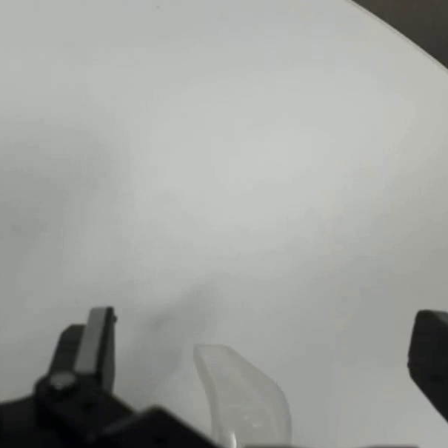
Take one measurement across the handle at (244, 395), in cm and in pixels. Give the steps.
True size ≈ 3.8 cm
Opposite edges: (208, 405), (279, 387)
Size in pixels = √((279 - 208)² + (405 - 387)²) = 73 px
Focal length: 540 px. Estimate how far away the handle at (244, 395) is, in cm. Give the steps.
Depth = focal length · true size / size in pixels = 540 · 3.8 / 73 = 28.1 cm
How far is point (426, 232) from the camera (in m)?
0.291
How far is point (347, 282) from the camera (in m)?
0.284
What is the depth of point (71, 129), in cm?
26.8
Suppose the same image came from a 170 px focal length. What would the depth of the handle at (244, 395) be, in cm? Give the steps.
Depth = focal length · true size / size in pixels = 170 · 3.8 / 73 = 8.8 cm
